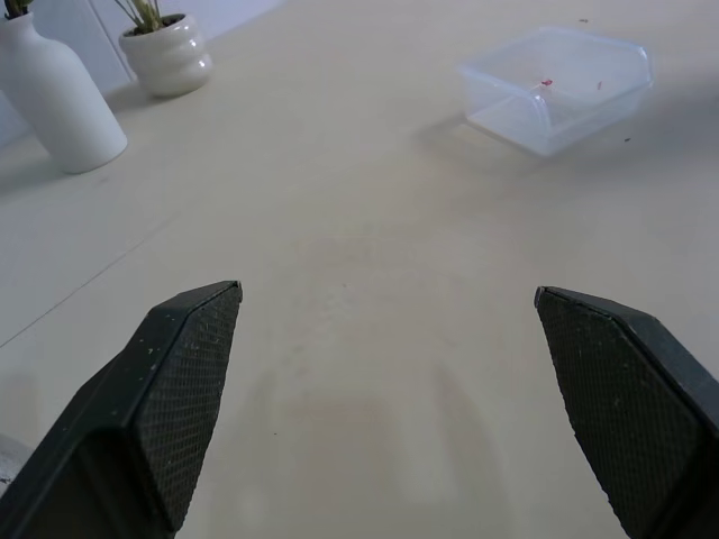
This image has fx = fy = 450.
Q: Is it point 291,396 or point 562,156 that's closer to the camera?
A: point 291,396
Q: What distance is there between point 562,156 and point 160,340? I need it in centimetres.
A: ~28.4 cm
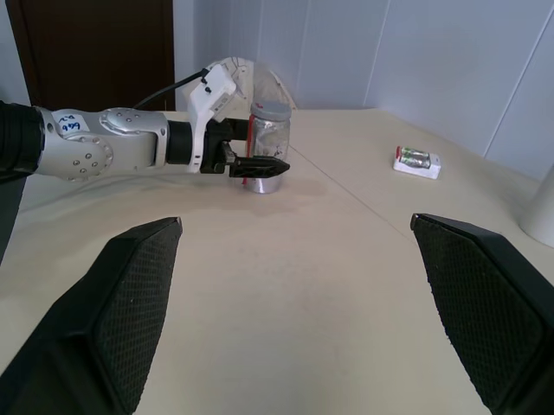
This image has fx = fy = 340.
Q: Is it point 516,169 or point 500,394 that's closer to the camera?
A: point 500,394
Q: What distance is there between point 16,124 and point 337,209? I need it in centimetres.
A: ~33.2 cm
